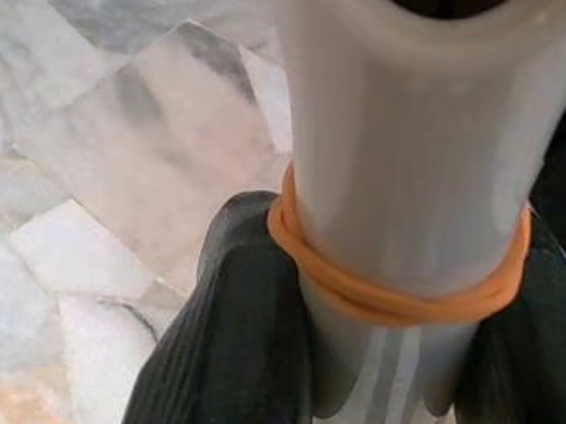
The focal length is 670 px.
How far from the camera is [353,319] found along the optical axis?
6.5 centimetres

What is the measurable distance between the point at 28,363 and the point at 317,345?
32.97 inches

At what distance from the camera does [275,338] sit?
0.218 ft

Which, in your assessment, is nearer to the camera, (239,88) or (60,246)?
(60,246)

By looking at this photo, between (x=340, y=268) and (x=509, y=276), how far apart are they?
0.056 feet

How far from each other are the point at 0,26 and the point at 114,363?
650mm

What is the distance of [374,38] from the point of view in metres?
0.060

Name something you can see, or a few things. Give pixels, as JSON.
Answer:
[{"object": "orange rubber band", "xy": [394, 288]}]

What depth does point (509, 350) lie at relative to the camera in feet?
0.230

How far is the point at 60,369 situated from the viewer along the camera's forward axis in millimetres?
833

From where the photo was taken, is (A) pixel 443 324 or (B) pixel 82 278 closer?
(A) pixel 443 324

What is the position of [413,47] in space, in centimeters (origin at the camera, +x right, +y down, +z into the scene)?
(1.2, -1.5, 5.9)

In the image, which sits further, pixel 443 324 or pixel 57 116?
pixel 57 116

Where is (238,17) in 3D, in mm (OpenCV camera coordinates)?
(-85, -375, 1259)

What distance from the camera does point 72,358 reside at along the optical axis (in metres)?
0.843

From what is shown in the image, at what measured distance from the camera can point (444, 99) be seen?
0.200 ft

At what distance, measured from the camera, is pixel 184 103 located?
3.645 feet
